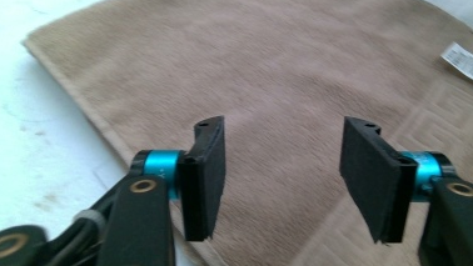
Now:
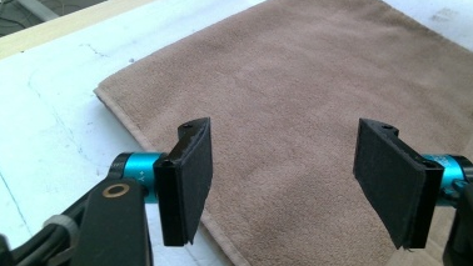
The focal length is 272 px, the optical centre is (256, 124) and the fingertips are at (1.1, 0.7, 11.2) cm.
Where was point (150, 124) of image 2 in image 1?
[82, 74]
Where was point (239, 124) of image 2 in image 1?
[184, 75]
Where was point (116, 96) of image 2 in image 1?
[44, 45]
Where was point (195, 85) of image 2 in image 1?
[139, 38]
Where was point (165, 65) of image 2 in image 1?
[105, 16]
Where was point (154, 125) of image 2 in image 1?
[87, 74]
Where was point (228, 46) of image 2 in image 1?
[179, 1]
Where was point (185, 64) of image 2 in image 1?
[129, 16]
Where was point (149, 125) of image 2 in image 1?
[81, 74]
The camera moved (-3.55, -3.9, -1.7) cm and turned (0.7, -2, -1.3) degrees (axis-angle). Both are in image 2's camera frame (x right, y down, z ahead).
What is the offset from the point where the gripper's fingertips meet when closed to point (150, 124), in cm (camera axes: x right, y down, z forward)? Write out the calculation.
Match in image 1: (82, 74)
Lens distortion: small
Without the rotation = (82, 74) rotated by (-0.7, 2, 1.3) degrees = (97, 75)
Shift in x = 97 − 150 = -53 px
Pixels from centre = 97 − 256 = -159 px
Depth = (focal length × move right − pixels from centre × move ahead) ÷ shift = (272 × (-3.55) − (-159) × (-1.7)) ÷ (-53) = (-965.6 − 270.3) ÷ (-53) = -1235.9 ÷ (-53) = 23.3 cm
Right of the camera = (x − centre x) × depth ÷ focal length = (150 − 256) × 23.3 ÷ 272 = -9.1 cm
Down from the camera = (y − centre y) × depth ÷ focal length = (124 − 124) × 23.3 ÷ 272 = 0.0 cm
From the fingertips = (right, down, depth) − fingertips = (-9.1, 0.0, 23.3) − (1.1, 0.7, 11.2) = (-10.2, -0.7, 12.1) cm
Would the fingertips close on that exact spot? no
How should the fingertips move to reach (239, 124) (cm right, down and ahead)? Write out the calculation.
Match in image 1: (184, 75)
Lens distortion: small
Without the rotation = (184, 75) rotated by (-0.7, 2, 1.3) degrees = (195, 77)
Shift in y = 77 − 124 = -47 px
Pixels from centre = 77 − 124 = -47 px
Depth = (focal length × move down − pixels from centre × move ahead) ÷ shift = (272 × (-3.9) − (-47) × (-1.7)) ÷ (-47) = (-1060.8 − 79.9) ÷ (-47) = -1140.7 ÷ (-47) = 24.3 cm
Right of the camera = (x − centre x) × depth ÷ focal length = (239 − 256) × 24.3 ÷ 272 = -1.5 cm
Down from the camera = (y − centre y) × depth ÷ focal length = (124 − 124) × 24.3 ÷ 272 = 0.0 cm
From the fingertips = (right, down, depth) − fingertips = (-1.5, 0.0, 24.3) − (1.1, 0.7, 11.2) = (-2.6, -0.7, 13.1) cm
Would the fingertips close on that exact spot? no
